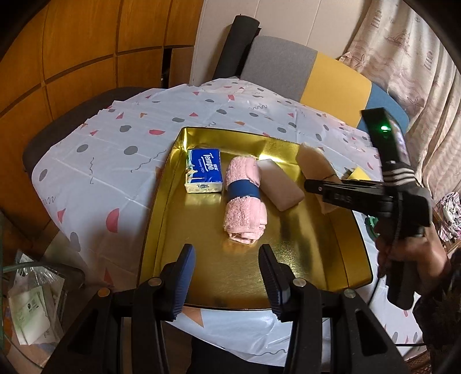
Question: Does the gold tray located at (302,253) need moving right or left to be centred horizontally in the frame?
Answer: left

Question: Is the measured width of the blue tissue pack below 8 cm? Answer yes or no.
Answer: yes

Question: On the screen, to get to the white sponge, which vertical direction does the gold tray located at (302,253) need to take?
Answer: up

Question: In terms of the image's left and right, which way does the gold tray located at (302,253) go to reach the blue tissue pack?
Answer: left

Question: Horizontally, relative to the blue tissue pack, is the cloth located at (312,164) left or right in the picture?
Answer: right

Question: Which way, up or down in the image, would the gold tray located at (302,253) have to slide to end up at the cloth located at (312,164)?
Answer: up

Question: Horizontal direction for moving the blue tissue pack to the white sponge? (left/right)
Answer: right

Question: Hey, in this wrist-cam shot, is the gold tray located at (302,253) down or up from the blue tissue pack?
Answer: down

